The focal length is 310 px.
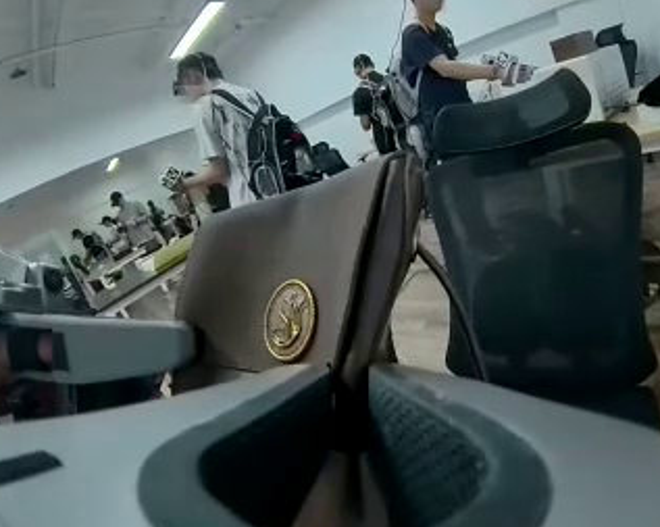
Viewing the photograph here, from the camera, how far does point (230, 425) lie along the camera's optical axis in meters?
0.072

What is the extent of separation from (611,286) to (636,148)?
292 millimetres

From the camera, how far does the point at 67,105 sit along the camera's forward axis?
3188 millimetres

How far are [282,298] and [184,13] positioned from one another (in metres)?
4.550

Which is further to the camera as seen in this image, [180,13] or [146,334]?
[180,13]

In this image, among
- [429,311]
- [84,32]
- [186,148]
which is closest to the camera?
[429,311]

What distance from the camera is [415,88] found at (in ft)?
5.092

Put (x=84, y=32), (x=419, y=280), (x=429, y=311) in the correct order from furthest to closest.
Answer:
(x=84, y=32)
(x=419, y=280)
(x=429, y=311)

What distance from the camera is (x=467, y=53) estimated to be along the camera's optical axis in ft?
8.346

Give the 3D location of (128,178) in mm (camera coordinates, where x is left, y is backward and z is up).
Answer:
(3078, -4225, 1194)

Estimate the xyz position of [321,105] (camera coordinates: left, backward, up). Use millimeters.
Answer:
(133, -3880, 2119)

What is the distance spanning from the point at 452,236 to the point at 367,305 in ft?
2.317

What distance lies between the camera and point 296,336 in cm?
12.5

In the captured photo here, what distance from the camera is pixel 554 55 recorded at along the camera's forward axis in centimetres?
93.4

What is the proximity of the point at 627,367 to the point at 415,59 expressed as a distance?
1.621 metres

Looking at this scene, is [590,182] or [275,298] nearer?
[275,298]

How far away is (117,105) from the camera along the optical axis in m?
3.631

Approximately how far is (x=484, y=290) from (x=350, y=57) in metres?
3.603

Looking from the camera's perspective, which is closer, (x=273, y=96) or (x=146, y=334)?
(x=146, y=334)

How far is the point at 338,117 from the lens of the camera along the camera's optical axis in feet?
12.445

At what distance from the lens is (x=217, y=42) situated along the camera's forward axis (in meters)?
3.832

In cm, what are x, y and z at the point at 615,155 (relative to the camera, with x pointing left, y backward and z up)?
(-60.2, -48.7, 20.7)

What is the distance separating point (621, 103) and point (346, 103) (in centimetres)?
319.4
